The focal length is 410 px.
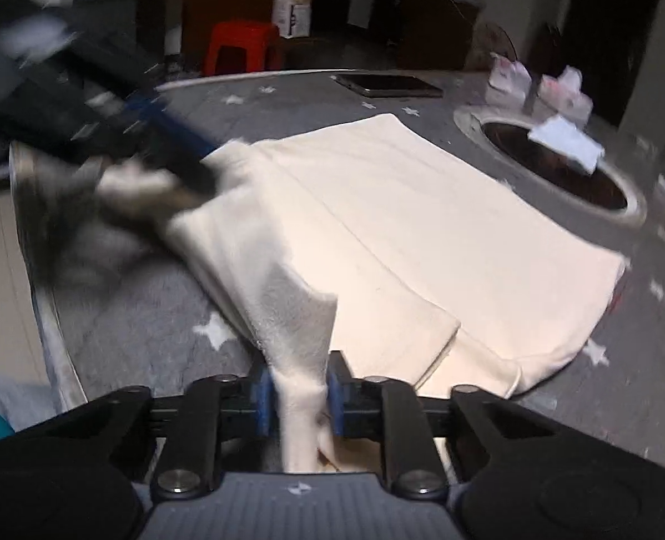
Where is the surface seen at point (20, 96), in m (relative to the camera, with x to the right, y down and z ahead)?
(-0.121, -0.068, 0.117)

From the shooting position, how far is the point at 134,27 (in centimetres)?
158.6

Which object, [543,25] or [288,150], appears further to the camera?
[543,25]

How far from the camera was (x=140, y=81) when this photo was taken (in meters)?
0.179

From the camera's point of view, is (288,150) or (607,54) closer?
(288,150)

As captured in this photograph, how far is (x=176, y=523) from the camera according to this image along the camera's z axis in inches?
1.80

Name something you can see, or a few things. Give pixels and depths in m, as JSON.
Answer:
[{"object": "red stool", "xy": [243, 46], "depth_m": 1.812}]

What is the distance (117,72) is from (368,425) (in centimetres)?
19.6

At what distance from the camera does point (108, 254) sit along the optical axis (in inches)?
8.53

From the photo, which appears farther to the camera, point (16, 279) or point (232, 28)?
point (232, 28)

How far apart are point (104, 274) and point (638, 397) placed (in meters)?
0.336

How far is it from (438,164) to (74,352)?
1.080 feet

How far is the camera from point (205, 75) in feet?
6.153

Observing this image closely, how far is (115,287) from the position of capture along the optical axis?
0.199m

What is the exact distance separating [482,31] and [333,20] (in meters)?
1.861

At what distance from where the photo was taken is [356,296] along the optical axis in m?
0.207

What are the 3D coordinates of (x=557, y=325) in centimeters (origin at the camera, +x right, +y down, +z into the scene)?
(14.2, 3.5, 23.0)

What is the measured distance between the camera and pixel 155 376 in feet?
0.547
